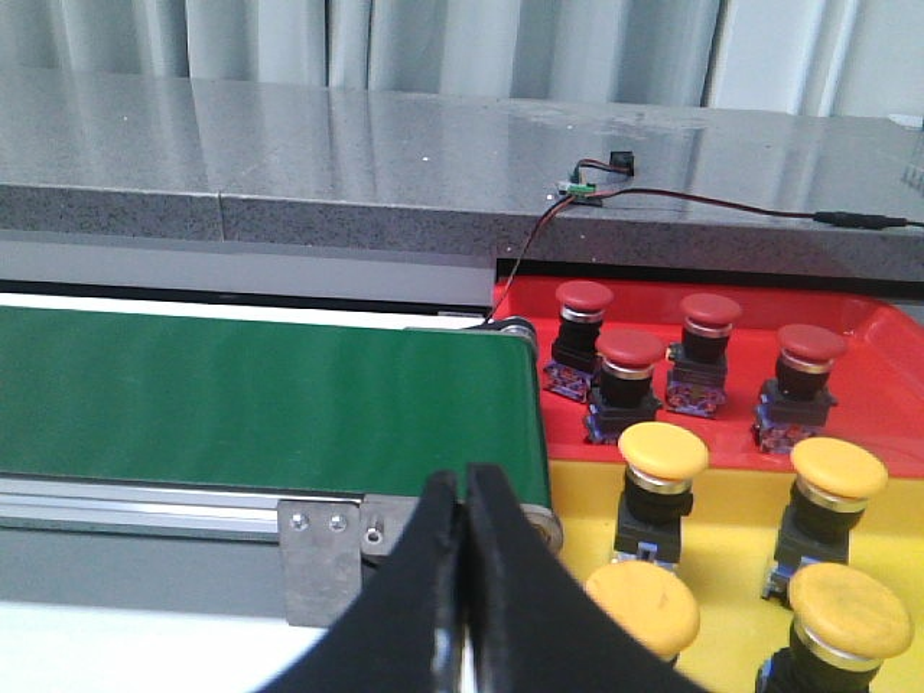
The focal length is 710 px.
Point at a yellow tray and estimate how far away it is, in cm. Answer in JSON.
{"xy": [729, 530], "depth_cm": 37.7}
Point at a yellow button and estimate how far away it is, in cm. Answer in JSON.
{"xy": [659, 448], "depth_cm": 31.0}
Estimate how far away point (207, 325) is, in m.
0.41
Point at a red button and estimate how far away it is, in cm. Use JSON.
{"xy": [627, 347], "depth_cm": 39.2}
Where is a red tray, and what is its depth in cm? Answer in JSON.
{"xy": [877, 381], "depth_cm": 52.6}
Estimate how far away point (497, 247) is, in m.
0.57
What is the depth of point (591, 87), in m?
1.14
